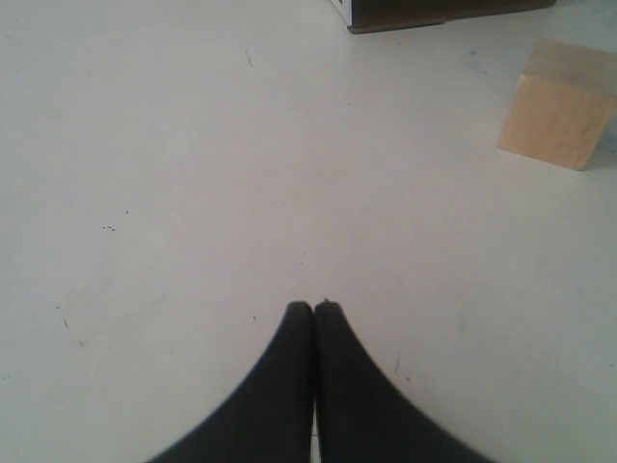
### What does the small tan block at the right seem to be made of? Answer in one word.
Wood

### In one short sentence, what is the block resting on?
The block is resting on a pale, scuffed surface.

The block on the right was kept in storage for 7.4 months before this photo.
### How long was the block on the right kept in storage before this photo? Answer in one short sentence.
It was kept in storage for 7.4 months.

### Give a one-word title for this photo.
Tabletop

### Judge whether the cube seen at 561,118 lies more than 0.2 m away from the camera.
yes

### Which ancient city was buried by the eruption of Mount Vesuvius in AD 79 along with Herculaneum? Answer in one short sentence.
Pompeii was buried along with Herculaneum.

